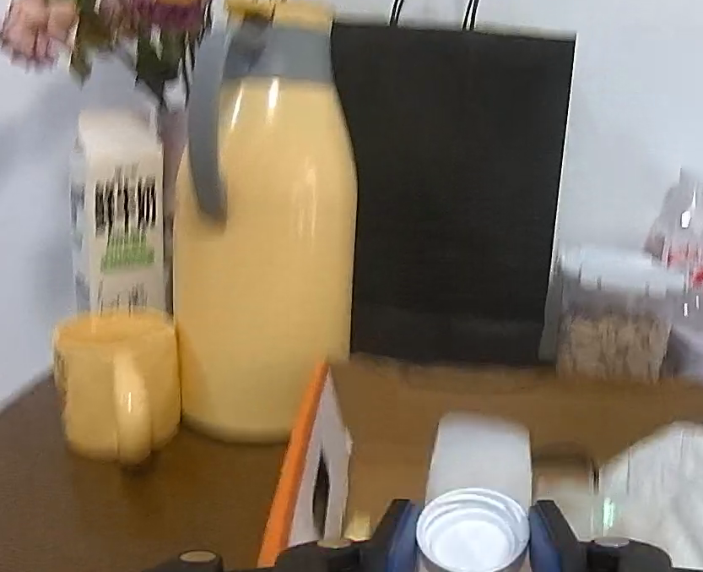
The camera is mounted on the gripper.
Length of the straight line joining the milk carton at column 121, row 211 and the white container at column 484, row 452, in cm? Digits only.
38.7
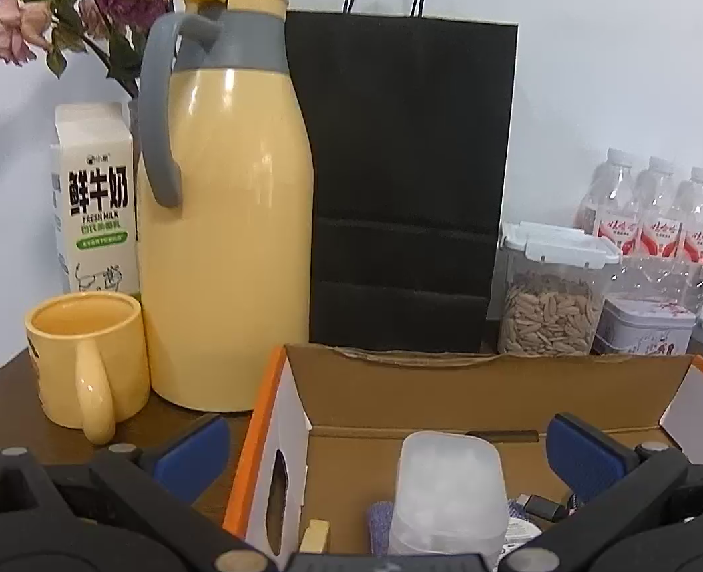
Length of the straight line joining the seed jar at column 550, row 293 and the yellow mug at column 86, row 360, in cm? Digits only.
40.1
